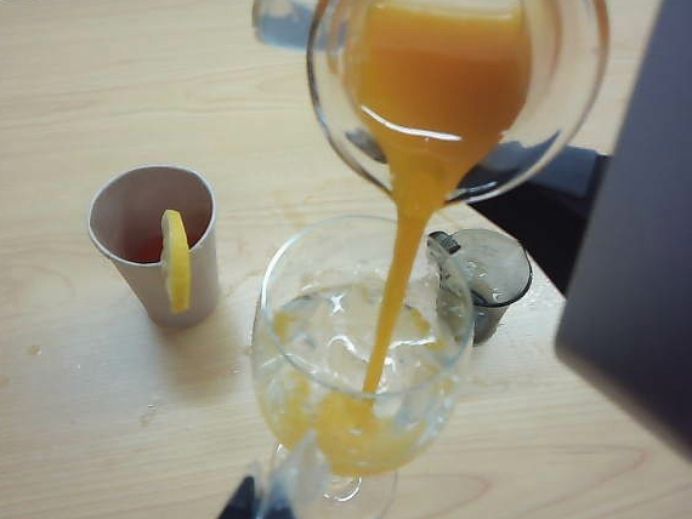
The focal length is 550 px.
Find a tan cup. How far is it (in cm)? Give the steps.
Pixel: (129, 205)
Opposite edges: (150, 165), (155, 320)
Apparent size = sqrt((155 - 150)**2 + (320 - 165)**2) = 155 px
True size ~ 10.2 cm
Distance from the camera = focal length * true size / apparent size = 550 * 10.2 / 155 = 36.2 cm
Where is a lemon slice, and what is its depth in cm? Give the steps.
Pixel: (175, 258)
Opposite edges: (176, 211), (176, 311)
Apparent size = 311 - 211 = 100 px
True size ~ 5.2 cm
Distance from the camera = focal length * true size / apparent size = 550 * 5.2 / 100 = 28.6 cm
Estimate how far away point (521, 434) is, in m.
0.345
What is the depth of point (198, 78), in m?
0.524
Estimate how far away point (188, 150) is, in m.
0.472
